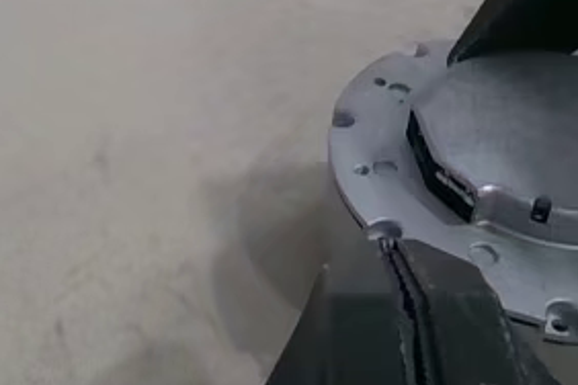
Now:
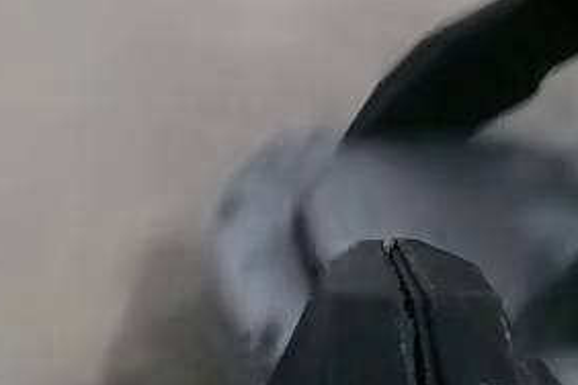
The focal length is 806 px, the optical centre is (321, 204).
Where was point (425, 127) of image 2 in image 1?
[536, 34]
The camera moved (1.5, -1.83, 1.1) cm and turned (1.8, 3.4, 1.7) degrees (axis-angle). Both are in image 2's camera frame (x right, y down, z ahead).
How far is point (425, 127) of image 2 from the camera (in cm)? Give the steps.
Match in image 1: (536, 34)
Lens distortion: small
Corrected for the turn = (536, 34) rotated by (-1.8, -3.4, -1.7) degrees = (480, 57)
Disparity in y = 57 - 127 = -70 px
Pixels from centre = 57 - 204 = -147 px
Depth = (focal length × move down - pixels from centre × move ahead) / disparity = (806 × (-1.83) - (-147) × 1.1) / (-70) = (-1474.98 - (-161.7)) / (-70) = -1313.28 / (-70) = 18.8 cm
